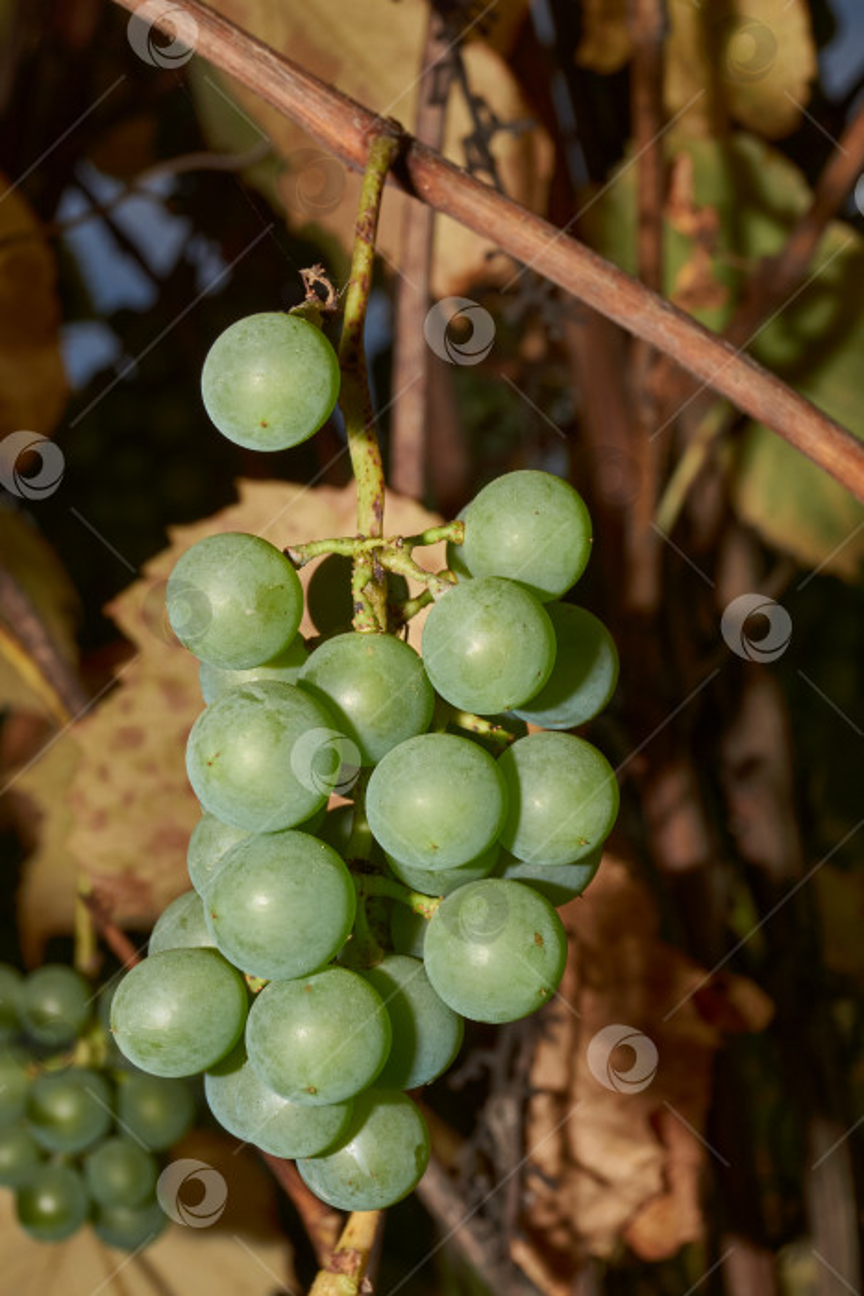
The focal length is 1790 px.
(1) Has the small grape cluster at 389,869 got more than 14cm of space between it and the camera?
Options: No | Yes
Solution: Yes
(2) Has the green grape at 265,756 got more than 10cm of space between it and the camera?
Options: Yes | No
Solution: Yes
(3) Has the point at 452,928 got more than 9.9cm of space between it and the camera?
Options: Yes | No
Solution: Yes
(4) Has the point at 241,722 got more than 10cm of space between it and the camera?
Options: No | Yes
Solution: Yes
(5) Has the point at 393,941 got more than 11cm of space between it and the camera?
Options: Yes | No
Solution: Yes
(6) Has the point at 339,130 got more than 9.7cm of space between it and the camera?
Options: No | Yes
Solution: Yes
